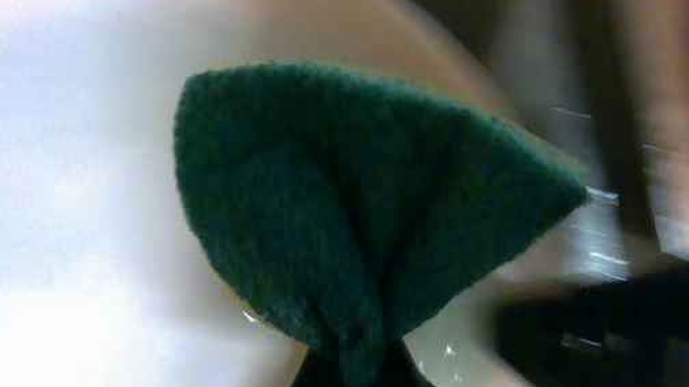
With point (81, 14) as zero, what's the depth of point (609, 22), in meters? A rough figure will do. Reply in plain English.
From the viewpoint, point (609, 22) is farther than point (81, 14) by approximately 0.05 m.
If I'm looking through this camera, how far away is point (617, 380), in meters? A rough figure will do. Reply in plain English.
The range from the camera to point (617, 380) is 0.10 m.
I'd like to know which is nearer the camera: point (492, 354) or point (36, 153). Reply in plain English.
In this photo, of point (492, 354) and point (36, 153), the one closer to the camera is point (36, 153).
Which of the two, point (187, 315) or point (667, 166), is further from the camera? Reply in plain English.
Comparing point (187, 315) with point (667, 166), the object at greater depth is point (667, 166).
